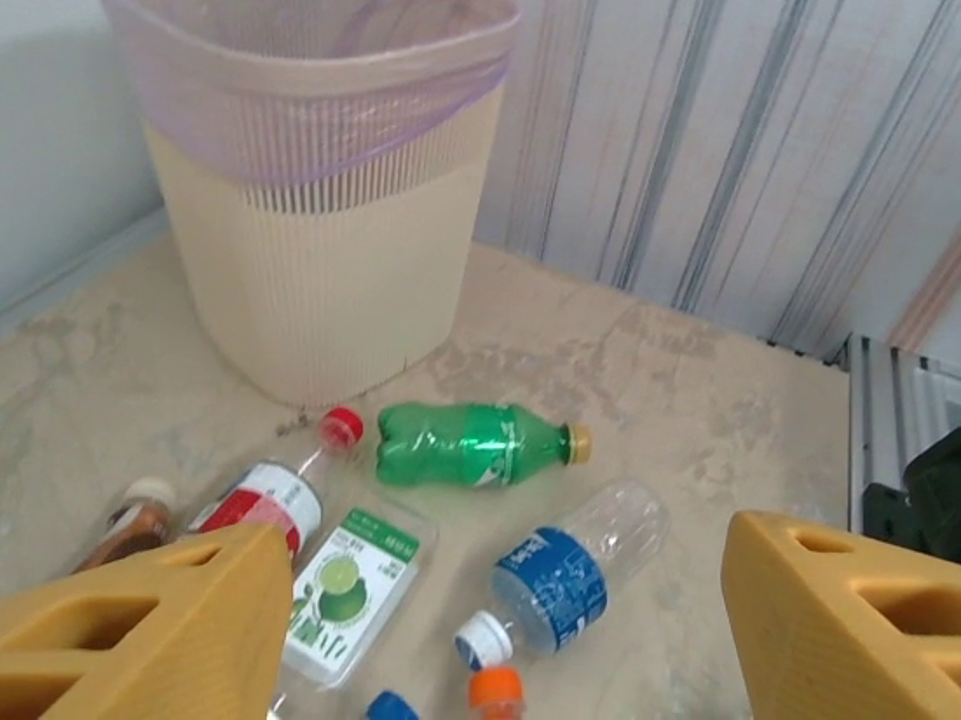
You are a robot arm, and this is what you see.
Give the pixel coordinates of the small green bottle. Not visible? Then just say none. (x=468, y=447)
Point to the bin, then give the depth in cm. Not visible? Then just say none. (x=320, y=258), 45.6 cm
